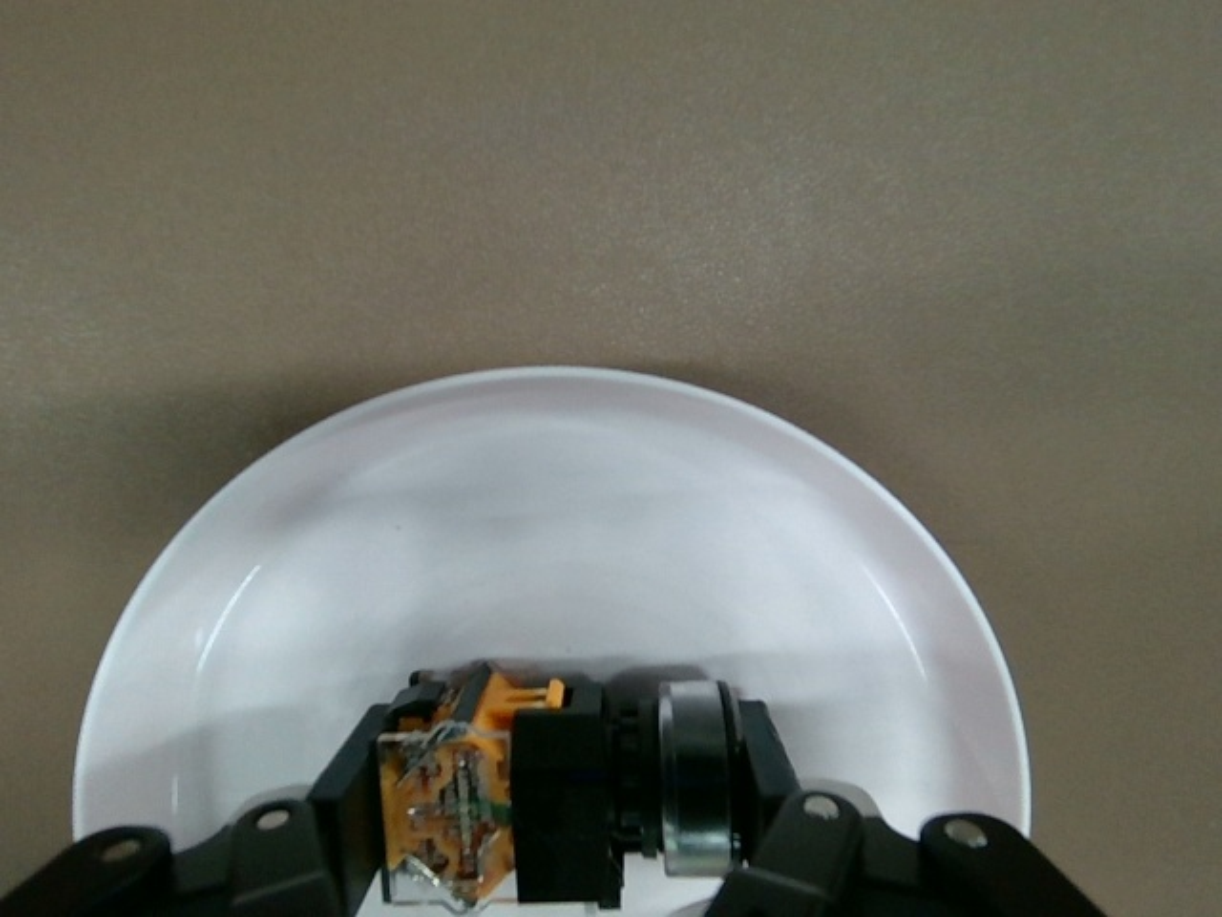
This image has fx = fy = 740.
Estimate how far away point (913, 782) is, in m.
0.158
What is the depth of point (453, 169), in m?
0.143
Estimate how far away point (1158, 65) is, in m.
0.145
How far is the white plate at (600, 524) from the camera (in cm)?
14.0
